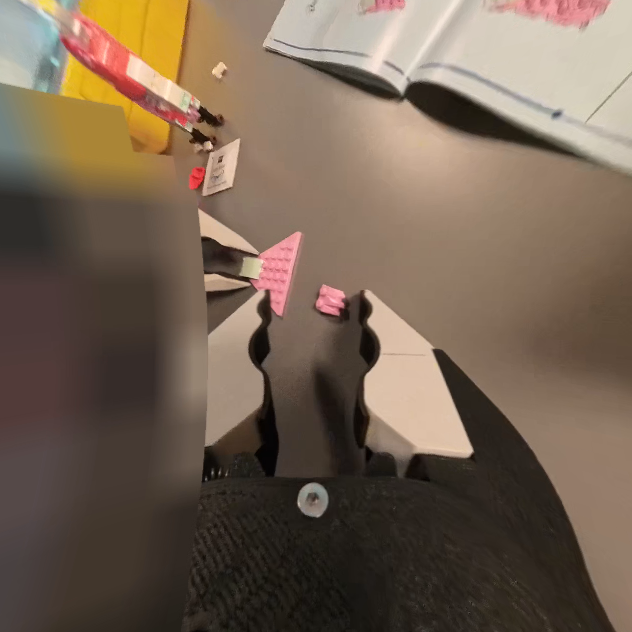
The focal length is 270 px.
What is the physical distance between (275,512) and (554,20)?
19.1 centimetres

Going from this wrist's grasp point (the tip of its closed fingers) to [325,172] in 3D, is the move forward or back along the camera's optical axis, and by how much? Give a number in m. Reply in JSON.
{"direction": "forward", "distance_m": 0.034}

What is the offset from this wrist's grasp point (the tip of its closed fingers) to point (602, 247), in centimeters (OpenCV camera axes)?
(10.5, -1.2, -5.6)

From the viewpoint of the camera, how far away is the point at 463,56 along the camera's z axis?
120mm

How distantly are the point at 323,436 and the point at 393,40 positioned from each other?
0.235m

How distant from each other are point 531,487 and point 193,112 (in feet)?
1.192

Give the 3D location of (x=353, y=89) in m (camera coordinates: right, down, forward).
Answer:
(0.025, -0.155, 0.182)

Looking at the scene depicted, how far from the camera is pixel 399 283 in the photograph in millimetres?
144

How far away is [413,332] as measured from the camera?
10.0cm

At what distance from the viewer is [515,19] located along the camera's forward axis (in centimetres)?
11.0

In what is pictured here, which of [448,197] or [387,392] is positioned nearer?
[387,392]

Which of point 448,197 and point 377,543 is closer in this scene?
point 377,543

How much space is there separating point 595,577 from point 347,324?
0.432 feet

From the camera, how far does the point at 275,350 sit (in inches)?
7.69

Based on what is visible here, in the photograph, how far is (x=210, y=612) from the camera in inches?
1.50

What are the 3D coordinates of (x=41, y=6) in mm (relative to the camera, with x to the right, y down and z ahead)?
(-180, -204, 175)

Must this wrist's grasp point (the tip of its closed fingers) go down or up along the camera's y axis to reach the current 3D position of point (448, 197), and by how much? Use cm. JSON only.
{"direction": "up", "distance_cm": 4.6}

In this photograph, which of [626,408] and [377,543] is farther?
[626,408]

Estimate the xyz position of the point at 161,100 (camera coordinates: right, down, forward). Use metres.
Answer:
(-0.148, -0.207, 0.254)

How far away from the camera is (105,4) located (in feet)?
1.037

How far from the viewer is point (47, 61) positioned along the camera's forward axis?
2.042 meters

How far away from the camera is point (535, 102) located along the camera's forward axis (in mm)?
109

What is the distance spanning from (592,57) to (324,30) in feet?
0.611

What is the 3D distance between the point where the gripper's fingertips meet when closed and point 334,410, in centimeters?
7.1

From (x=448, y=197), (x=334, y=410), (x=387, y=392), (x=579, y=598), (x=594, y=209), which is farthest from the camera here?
(x=334, y=410)

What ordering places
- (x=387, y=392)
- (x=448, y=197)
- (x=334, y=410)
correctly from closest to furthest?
(x=387, y=392), (x=448, y=197), (x=334, y=410)

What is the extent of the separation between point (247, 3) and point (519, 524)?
0.473m
